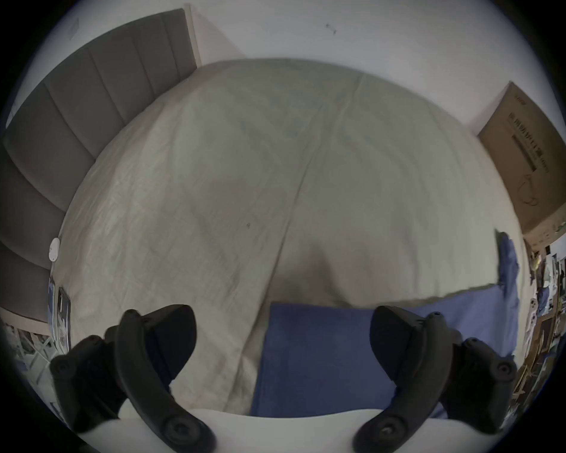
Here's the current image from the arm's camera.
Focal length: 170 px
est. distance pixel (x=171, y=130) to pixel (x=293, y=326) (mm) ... 357
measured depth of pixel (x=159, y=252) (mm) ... 150
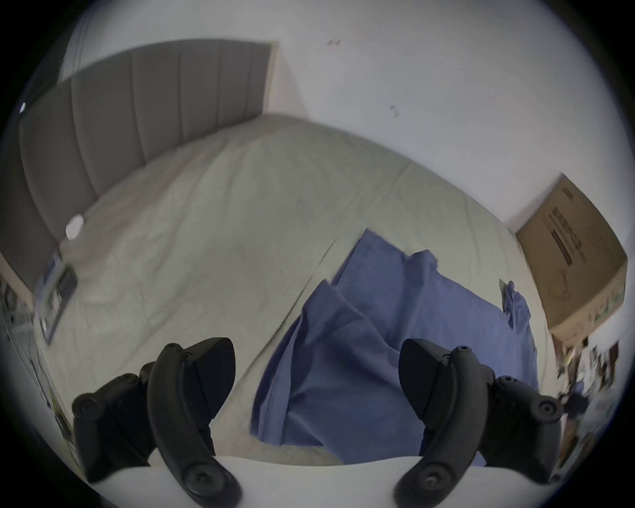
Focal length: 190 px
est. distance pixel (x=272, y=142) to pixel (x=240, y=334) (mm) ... 517
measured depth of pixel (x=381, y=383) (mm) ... 171
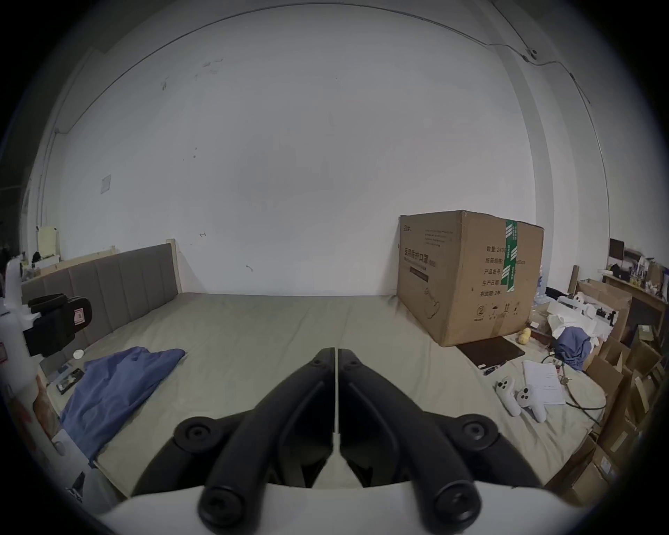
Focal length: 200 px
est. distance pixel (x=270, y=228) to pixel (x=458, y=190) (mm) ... 1205
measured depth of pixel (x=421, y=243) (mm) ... 857
